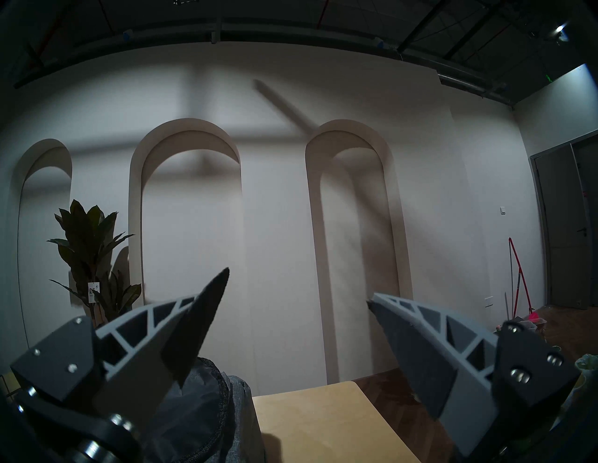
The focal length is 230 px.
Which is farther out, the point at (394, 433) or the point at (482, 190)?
point at (482, 190)
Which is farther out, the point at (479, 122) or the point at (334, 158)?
point at (479, 122)
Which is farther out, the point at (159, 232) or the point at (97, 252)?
point at (159, 232)
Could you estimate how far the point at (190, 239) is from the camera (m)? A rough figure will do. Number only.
1.7
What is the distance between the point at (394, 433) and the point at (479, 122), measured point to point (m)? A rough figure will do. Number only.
3.4
